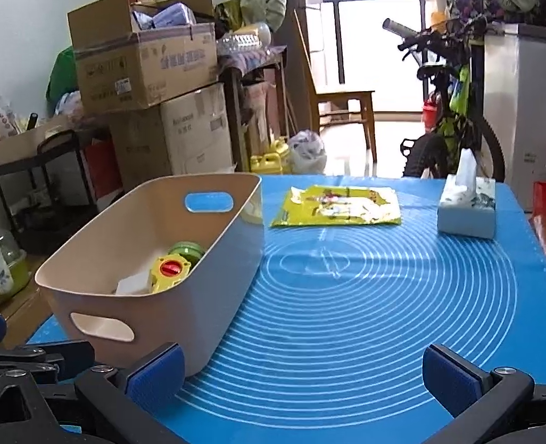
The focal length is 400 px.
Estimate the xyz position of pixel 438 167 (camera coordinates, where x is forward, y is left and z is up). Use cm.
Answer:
(104.8, -46.4, 16.0)

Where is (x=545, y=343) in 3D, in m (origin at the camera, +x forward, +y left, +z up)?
(0.339, -0.292, -0.126)

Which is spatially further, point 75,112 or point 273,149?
point 273,149

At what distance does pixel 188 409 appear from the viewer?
344 mm

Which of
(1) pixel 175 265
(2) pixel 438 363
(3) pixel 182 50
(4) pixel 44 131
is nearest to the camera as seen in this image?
(2) pixel 438 363

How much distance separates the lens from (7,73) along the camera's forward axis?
1.24 meters

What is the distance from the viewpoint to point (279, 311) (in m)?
0.47

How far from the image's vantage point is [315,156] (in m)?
2.12

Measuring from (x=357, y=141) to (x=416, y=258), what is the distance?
2.31 metres

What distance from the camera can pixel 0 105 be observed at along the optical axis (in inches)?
40.36

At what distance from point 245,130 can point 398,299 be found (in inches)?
60.26

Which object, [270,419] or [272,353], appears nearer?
[270,419]

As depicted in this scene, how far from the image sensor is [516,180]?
4.891 feet

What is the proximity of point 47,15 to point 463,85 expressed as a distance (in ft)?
5.79

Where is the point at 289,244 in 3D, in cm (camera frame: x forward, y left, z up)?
(61.3, -2.6, -3.4)

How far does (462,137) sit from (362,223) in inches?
28.74

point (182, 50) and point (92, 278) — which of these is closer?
point (92, 278)

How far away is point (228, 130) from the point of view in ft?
5.10

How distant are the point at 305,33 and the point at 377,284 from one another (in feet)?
7.65

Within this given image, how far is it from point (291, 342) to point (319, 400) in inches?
3.40

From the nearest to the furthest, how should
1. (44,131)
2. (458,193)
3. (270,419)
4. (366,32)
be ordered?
(270,419) < (458,193) < (44,131) < (366,32)

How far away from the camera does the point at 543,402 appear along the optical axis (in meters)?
0.07

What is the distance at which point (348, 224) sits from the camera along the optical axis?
64.1cm
